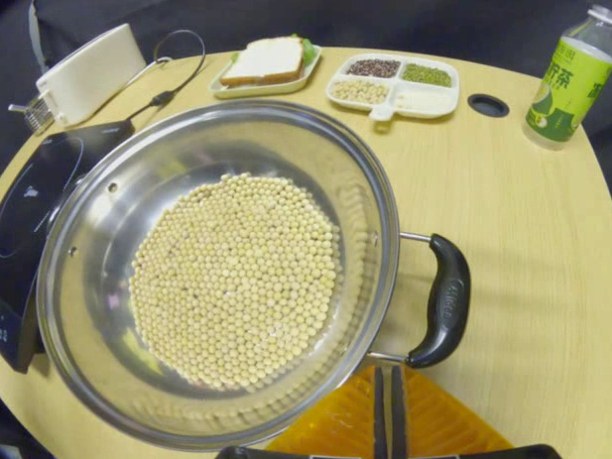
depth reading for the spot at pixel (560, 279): 198 mm.
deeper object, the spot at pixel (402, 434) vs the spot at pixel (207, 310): The spot at pixel (207, 310).
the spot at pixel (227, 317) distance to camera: 221 mm.
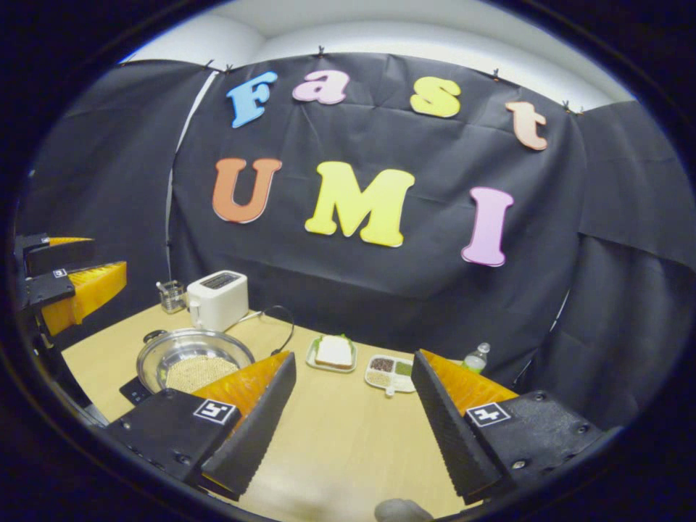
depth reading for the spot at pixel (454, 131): 693 mm.
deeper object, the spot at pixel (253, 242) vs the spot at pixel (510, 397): The spot at pixel (253, 242).
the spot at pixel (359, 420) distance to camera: 427 mm.
